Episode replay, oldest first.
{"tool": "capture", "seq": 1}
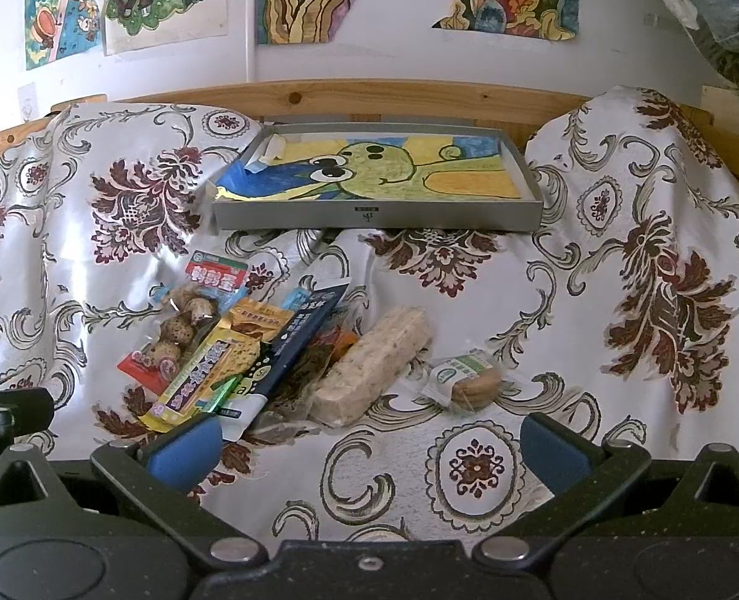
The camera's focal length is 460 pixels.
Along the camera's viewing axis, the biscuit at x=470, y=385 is 31 centimeters out.
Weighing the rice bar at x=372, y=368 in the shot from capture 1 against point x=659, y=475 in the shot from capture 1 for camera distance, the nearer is point x=659, y=475 in the shot from capture 1.
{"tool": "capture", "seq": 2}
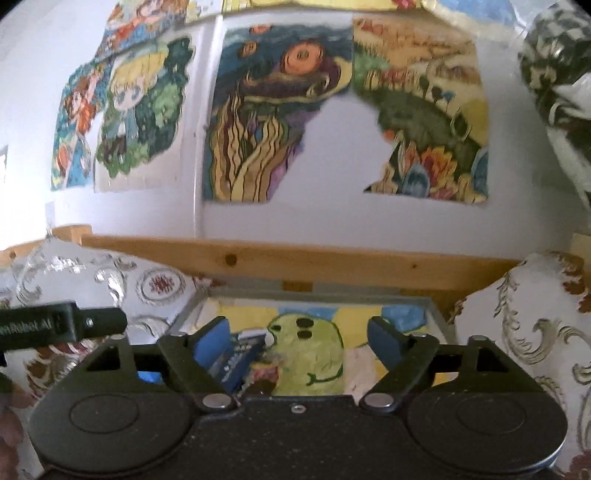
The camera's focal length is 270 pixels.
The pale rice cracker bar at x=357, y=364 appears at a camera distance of 28 centimeters.
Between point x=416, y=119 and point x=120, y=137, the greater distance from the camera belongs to point x=120, y=137.
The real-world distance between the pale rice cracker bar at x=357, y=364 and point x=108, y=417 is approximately 27 centimeters.
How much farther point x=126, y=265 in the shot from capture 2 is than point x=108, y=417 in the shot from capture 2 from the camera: 31 centimeters.
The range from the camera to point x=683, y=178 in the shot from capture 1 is 36 centimeters.
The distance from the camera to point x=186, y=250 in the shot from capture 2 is 44 centimeters.
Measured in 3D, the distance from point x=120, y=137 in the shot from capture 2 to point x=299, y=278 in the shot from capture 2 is 50 centimeters.
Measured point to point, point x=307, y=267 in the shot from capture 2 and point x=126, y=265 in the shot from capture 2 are 28 centimeters apart.
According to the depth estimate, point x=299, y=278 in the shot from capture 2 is 42 centimeters from the camera.
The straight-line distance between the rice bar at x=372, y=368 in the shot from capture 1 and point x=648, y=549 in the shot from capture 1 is 28 centimeters.
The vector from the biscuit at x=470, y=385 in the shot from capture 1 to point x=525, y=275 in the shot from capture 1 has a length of 16 centimeters.
